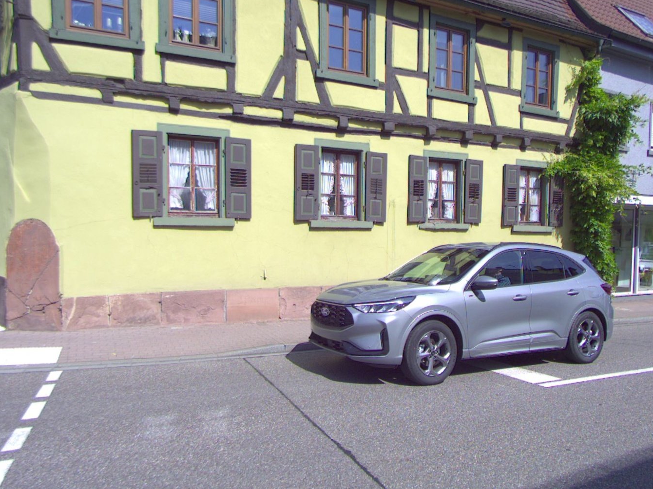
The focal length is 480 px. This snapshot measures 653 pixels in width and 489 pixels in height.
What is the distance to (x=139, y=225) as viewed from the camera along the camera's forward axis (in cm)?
803

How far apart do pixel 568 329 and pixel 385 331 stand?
112 inches

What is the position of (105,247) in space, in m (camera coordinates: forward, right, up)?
(7.80, -3.58, -0.05)

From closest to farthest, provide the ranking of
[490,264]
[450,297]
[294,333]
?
[450,297]
[490,264]
[294,333]

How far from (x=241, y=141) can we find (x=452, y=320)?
5.16m

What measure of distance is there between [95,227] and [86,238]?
20cm

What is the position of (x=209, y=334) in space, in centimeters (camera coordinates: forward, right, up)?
(766, -186, -138)

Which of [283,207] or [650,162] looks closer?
[283,207]

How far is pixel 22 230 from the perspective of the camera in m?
7.47

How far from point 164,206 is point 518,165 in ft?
27.8

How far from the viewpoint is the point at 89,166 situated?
302 inches

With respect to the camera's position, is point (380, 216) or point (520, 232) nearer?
point (380, 216)

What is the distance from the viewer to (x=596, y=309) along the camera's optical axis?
671 cm

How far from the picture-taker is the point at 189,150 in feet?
28.0

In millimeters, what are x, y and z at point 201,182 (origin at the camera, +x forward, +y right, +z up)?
(8684, -2248, 1083)

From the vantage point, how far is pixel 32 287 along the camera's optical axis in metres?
7.43

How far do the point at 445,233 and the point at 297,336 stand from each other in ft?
15.3

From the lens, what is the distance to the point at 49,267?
744 cm

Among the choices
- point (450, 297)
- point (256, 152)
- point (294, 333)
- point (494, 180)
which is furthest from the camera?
point (494, 180)

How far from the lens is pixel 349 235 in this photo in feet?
31.9

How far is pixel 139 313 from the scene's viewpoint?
802 centimetres

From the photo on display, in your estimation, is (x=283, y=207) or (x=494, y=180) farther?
(x=494, y=180)

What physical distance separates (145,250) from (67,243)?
3.77 ft
